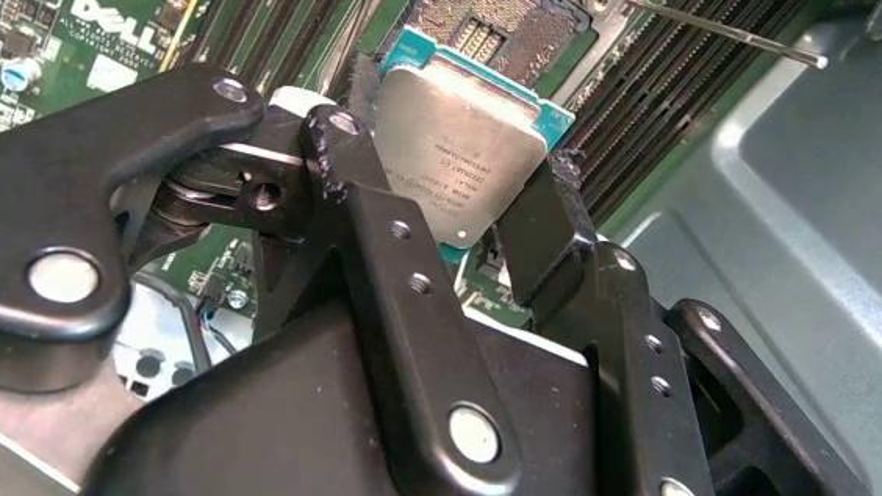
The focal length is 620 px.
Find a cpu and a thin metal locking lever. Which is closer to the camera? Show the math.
Cpu: at (460, 143), depth ≈ 14.4 cm
Thin metal locking lever: at (726, 32), depth ≈ 16.4 cm
Depths: 14.4 < 16.4
Closer to the camera: cpu
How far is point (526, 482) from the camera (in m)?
0.069
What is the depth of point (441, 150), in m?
0.145
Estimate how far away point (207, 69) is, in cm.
11.0
